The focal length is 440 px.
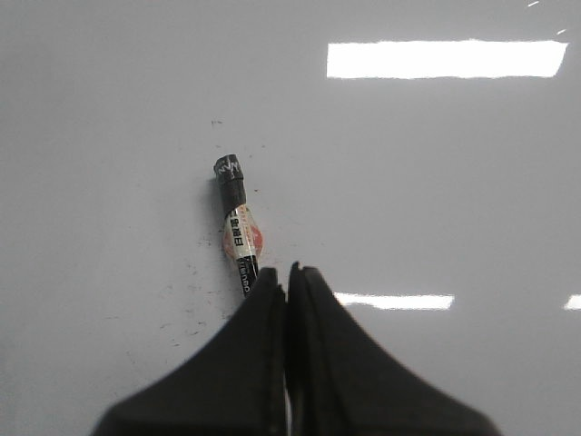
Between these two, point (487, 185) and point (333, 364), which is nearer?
point (333, 364)

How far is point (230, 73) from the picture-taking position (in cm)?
38.9

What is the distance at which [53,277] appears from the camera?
0.337 metres

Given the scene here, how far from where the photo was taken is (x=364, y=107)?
38.6cm

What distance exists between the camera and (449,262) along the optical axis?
0.353 metres

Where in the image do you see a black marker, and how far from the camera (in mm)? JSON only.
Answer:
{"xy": [237, 222], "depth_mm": 328}

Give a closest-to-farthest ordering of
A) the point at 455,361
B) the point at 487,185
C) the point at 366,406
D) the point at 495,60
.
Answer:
the point at 366,406 < the point at 455,361 < the point at 487,185 < the point at 495,60

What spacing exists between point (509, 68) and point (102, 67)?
14.07 inches

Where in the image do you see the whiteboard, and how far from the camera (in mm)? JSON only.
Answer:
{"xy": [436, 182], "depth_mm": 371}

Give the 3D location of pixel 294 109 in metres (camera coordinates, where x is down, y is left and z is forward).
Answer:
(-0.076, -0.003, 0.383)

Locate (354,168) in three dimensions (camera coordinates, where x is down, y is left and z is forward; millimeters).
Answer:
(-24, -53, 371)

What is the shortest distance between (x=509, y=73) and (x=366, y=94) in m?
0.131

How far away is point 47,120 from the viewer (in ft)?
1.217

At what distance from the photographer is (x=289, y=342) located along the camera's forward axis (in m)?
0.112

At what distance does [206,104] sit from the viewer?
0.380 metres

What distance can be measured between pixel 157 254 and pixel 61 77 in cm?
17.6

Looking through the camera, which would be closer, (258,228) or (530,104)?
(258,228)

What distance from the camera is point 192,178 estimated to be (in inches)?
14.28

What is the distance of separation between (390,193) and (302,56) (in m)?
0.144
